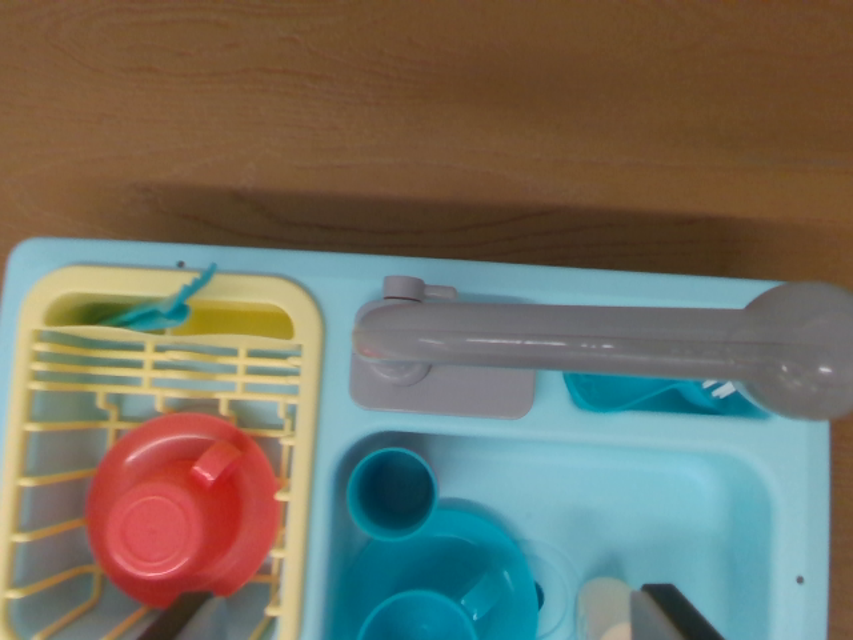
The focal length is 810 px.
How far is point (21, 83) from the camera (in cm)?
51.0
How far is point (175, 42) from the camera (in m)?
0.508
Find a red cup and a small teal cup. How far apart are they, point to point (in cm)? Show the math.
Red cup: at (181, 506), depth: about 38.5 cm
Small teal cup: at (392, 490), depth: about 42.3 cm
Gap in the image plane: about 9.7 cm
Depth gap = 42.3 - 38.5 = 3.8 cm
Straight-line distance = sqrt(gap in the image plane^2 + depth gap^2) = sqrt(9.7^2 + 3.8^2) = 10.4 cm
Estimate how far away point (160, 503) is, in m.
0.384
